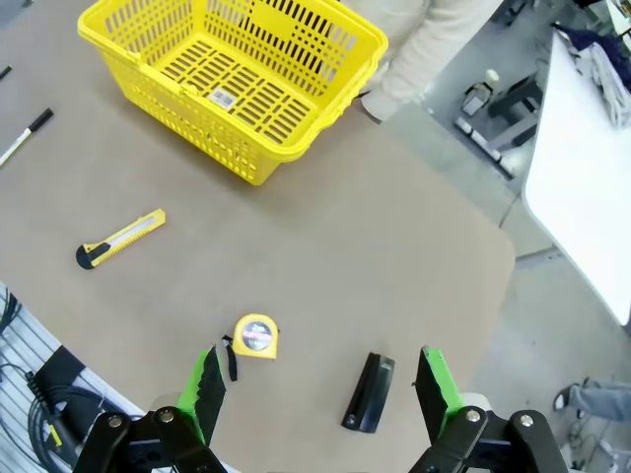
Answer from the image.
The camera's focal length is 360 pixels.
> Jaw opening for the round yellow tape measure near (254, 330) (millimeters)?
56
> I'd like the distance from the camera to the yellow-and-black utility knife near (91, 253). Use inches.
16.7
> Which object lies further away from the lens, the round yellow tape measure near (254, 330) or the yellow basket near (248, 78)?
yellow basket
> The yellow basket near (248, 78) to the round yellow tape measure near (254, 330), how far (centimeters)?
41.1
